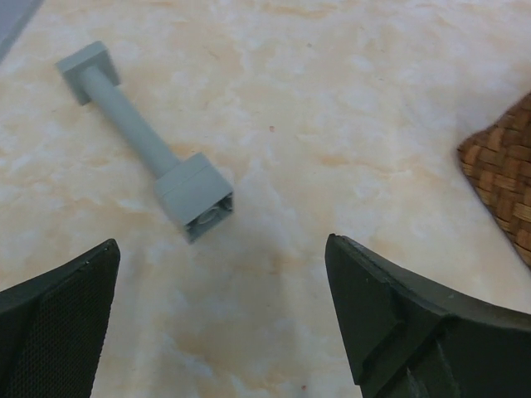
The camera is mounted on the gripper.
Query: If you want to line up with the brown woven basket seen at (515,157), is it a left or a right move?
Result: Right
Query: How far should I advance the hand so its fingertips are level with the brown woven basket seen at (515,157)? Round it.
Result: About 5 cm
